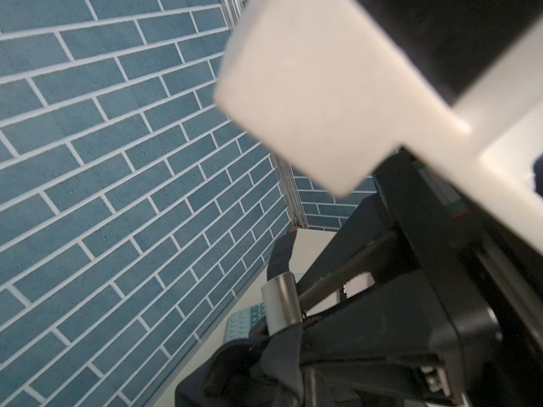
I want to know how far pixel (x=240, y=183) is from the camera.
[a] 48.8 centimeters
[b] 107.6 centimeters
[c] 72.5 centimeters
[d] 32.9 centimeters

c

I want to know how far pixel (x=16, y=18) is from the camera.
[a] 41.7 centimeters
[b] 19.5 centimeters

a

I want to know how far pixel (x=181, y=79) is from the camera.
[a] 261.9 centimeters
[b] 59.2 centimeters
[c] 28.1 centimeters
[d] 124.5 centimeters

b

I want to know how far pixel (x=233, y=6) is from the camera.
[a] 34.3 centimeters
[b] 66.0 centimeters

b

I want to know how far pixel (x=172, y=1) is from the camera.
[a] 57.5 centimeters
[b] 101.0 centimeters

a

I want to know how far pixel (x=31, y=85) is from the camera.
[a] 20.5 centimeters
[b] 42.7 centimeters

b

